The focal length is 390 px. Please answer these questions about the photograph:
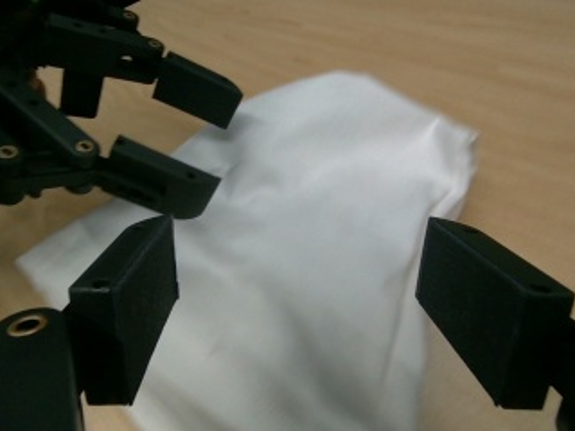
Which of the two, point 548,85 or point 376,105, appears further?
point 548,85

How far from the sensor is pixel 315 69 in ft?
1.032

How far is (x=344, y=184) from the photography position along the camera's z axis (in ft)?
0.624

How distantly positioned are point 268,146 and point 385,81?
139 millimetres

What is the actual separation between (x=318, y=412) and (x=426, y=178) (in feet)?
0.373

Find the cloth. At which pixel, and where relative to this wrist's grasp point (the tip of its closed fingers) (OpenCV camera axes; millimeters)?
[331,205], offset (18, -11, 68)

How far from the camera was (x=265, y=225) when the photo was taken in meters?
0.177

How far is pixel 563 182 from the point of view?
0.698 ft

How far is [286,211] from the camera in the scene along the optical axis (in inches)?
7.09

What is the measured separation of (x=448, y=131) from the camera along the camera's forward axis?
19.8cm

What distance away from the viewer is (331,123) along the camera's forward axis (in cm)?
20.5

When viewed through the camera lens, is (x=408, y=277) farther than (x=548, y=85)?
No

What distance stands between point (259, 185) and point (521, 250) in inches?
4.94

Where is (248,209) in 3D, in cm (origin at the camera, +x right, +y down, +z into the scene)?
(-1.9, -0.3, 18.4)

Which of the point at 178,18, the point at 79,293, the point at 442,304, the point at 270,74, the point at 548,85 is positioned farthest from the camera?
the point at 178,18

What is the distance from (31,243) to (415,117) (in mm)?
225

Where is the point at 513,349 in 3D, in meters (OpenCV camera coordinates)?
(0.039, 0.023, 0.071)

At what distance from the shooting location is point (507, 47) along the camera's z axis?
0.308 metres
